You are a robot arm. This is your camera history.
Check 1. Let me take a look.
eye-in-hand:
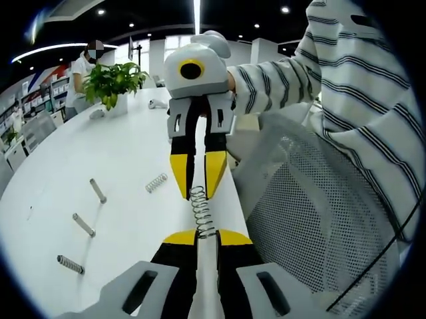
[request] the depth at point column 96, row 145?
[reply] 38.9 centimeters
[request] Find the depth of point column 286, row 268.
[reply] 14.6 centimeters
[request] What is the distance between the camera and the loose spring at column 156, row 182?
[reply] 27.5 centimeters
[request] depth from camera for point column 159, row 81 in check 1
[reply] 299.6 centimeters
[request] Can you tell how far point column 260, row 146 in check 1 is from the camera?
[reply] 27.4 centimeters
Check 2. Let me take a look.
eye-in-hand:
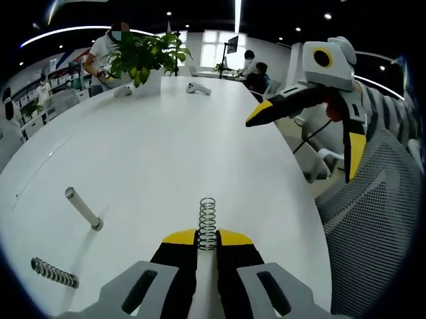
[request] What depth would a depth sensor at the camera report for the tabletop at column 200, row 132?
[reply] 28.7 centimeters
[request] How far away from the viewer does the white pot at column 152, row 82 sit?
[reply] 52.4 centimeters
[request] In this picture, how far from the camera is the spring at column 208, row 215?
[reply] 14.3 centimeters
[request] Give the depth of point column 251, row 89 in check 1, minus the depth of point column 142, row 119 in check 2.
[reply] -11.5 centimeters
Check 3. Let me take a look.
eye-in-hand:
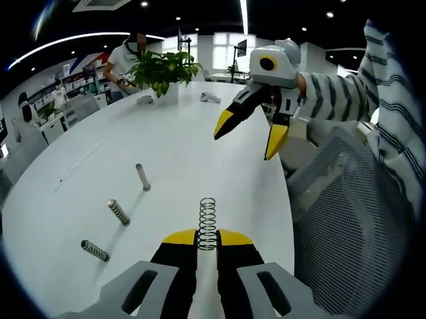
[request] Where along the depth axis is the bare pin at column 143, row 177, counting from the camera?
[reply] 23.4 centimeters
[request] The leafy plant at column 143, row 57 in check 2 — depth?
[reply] 39.4 centimeters
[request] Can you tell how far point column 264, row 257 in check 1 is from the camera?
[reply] 19.1 centimeters
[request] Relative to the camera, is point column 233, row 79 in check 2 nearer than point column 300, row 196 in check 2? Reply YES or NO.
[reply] NO
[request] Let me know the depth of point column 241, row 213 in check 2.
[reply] 14.9 centimeters
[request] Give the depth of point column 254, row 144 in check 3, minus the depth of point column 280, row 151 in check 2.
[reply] 12.9 centimeters
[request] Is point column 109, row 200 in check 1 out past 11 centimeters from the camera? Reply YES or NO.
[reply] YES
